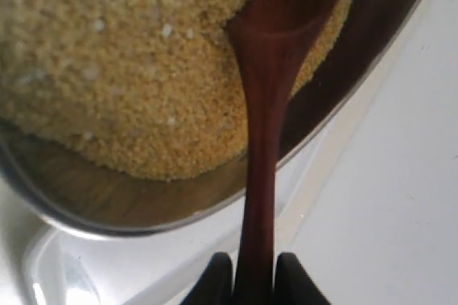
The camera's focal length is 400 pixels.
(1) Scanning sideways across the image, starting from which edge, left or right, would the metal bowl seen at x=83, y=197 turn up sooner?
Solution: Left.
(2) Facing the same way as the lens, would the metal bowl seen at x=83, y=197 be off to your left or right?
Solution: Left.
